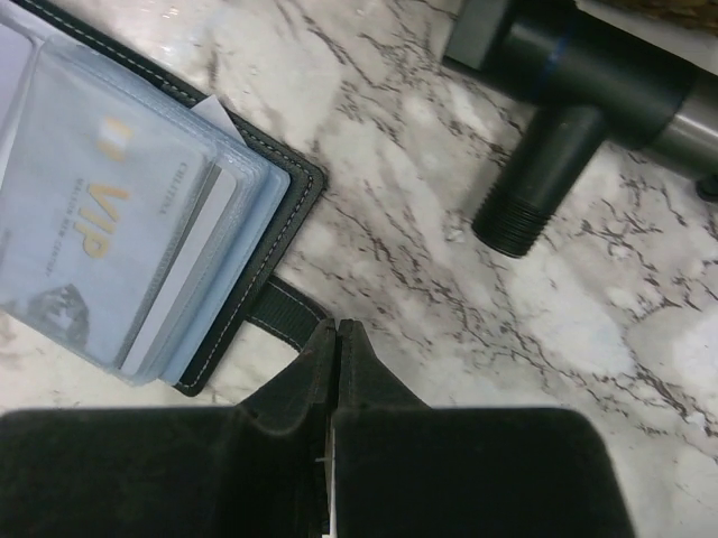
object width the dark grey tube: 1.8 centimeters
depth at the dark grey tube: 11.4 centimeters
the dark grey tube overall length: 4.3 centimeters
